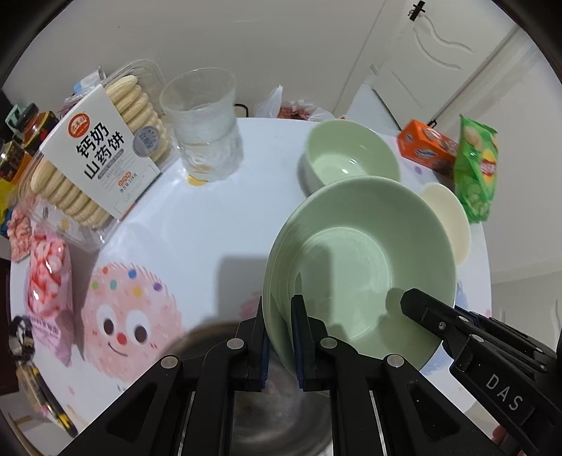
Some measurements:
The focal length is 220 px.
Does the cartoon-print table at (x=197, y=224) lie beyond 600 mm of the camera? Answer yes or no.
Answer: No.
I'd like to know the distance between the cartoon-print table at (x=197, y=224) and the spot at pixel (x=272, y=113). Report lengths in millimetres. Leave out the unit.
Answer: 703
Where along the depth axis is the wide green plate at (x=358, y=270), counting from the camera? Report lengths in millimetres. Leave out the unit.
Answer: 150
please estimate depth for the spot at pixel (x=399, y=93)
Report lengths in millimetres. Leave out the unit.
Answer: 1167
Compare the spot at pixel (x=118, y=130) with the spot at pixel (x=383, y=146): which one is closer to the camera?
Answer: spot at pixel (x=118, y=130)
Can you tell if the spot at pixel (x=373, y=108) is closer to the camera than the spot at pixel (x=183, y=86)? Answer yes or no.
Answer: No.
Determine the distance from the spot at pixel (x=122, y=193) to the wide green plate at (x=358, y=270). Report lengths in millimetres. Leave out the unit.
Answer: 266
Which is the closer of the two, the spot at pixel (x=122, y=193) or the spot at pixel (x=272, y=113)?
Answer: spot at pixel (x=122, y=193)
